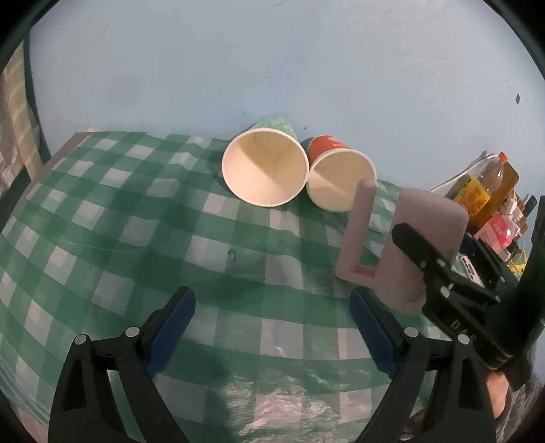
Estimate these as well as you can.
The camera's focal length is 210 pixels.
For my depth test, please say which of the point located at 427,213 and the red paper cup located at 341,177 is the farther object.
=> the red paper cup
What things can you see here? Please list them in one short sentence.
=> I can see two paper cups, a pinkish object, a checked tablecloth, a container of bottles and packages, and black gripper parts.
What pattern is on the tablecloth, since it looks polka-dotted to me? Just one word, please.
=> Checked
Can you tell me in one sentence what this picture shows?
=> A black gripper reaches over a table with a checked cloth, near a pinkish object and two paper cups lying on their sides.
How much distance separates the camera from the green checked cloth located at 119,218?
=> about 16.3cm
